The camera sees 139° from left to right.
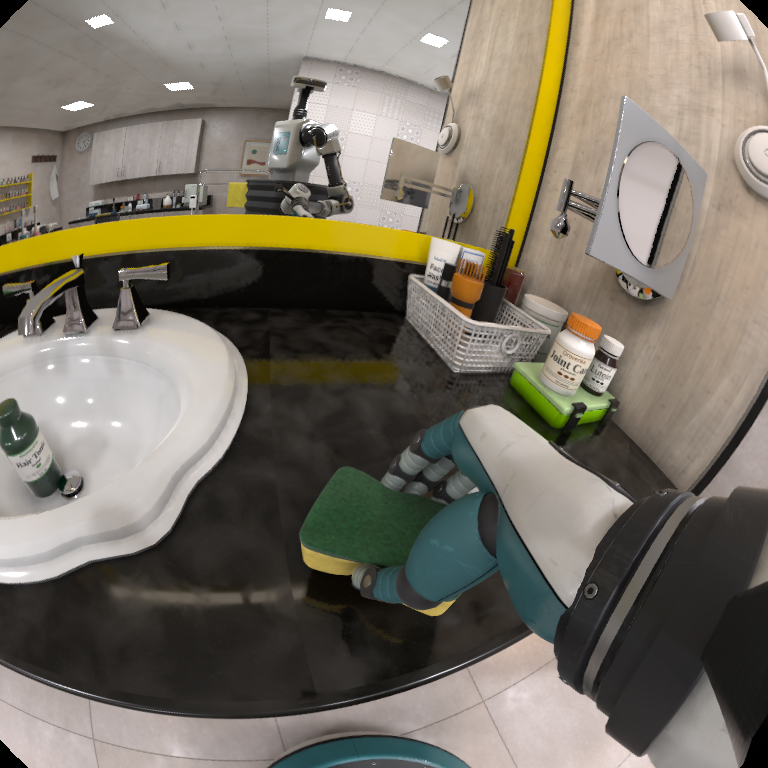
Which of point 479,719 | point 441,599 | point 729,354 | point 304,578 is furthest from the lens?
point 479,719

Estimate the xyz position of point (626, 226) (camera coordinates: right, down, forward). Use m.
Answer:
(0.260, -0.169, 0.238)

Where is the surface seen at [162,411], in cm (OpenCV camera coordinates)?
(-29.6, 3.7, 34.9)

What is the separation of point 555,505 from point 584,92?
816 mm

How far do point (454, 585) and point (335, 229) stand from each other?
552 millimetres

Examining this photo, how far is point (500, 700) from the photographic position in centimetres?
58.1

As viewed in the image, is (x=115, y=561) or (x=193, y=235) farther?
(x=193, y=235)

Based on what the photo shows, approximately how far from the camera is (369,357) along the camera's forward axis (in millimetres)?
463

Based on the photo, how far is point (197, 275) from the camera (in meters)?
0.469

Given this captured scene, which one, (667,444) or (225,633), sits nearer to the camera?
(225,633)

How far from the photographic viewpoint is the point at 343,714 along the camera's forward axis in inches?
20.64

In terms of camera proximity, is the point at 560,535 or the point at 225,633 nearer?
the point at 560,535

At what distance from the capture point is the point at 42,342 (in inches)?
11.09

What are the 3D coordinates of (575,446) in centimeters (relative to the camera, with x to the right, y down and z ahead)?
(26.2, 8.6, 37.2)

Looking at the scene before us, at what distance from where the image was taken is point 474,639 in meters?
0.160

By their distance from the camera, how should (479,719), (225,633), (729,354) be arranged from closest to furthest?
(225,633), (729,354), (479,719)

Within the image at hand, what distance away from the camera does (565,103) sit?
0.422 meters

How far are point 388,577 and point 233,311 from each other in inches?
20.77

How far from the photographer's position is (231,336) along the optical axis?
43.9 cm

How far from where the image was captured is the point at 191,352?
1.117ft

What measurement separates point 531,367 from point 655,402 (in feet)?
0.747

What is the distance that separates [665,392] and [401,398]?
42.2cm

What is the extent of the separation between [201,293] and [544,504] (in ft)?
1.950
